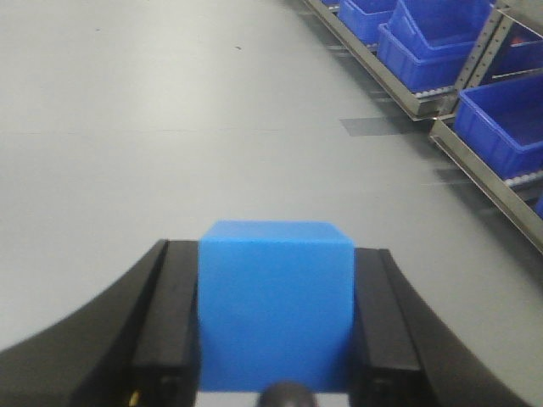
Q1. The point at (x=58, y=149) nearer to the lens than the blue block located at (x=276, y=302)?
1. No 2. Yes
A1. 1.

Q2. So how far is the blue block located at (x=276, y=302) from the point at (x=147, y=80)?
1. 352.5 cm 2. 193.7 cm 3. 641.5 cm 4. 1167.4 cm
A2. 2.

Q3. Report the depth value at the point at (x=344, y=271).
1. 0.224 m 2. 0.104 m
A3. 2.

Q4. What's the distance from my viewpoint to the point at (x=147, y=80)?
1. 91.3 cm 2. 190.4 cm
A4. 2.

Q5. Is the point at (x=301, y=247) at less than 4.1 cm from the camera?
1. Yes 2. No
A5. 2.

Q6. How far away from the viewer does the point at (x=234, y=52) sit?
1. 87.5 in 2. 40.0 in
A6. 1.

